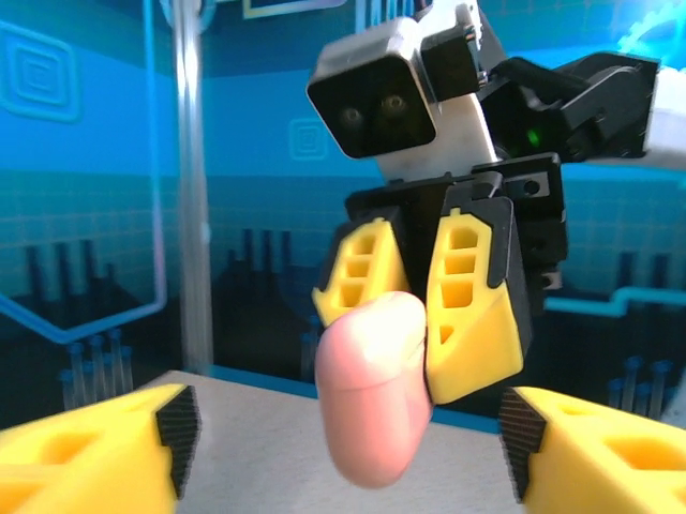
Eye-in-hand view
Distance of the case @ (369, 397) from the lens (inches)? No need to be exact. 4 inches
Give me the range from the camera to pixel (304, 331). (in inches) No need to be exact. 33 inches
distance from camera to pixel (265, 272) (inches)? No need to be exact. 33 inches
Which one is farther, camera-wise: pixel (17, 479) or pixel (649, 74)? pixel (649, 74)
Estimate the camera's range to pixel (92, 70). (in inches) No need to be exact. 26 inches
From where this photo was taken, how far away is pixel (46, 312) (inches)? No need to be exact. 24 inches
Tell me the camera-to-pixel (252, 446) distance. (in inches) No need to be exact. 24 inches
